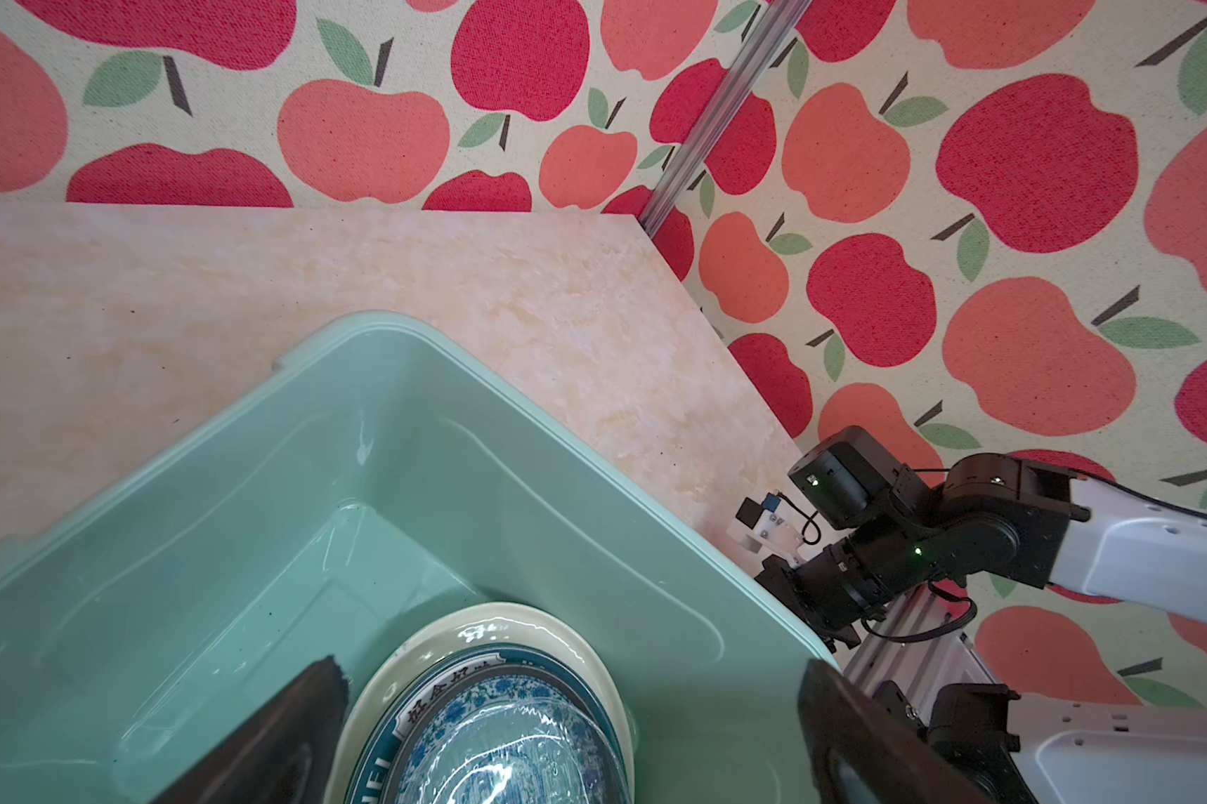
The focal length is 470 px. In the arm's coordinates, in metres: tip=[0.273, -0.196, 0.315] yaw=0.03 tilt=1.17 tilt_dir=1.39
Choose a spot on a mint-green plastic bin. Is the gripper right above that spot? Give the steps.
Mint-green plastic bin: at (380, 496)
Where the gripper would land: (382, 759)
Gap right in the image ≈ -0.035 m
Gap up in the image ≈ 0.166 m
Image right, in the arm's axes = (cos(yaw), sin(yaw)) = (cos(0.03), sin(0.03)) = (1.000, 0.030)
Image up, in the arm's axes = (-sin(yaw), cos(yaw)) = (-0.030, 1.000)
Move = gap right × image right + gap up × image up = -0.035 × (1.000, 0.030) + 0.166 × (-0.030, 1.000) = (-0.040, 0.165) m
Goal = tip + move = (0.273, -0.196) + (-0.040, 0.165) = (0.233, -0.031) m
Distance to move = √((-0.040)² + 0.165²) = 0.170 m
Lined up (within 0.02 m)? 0.170 ≥ 0.02, so no
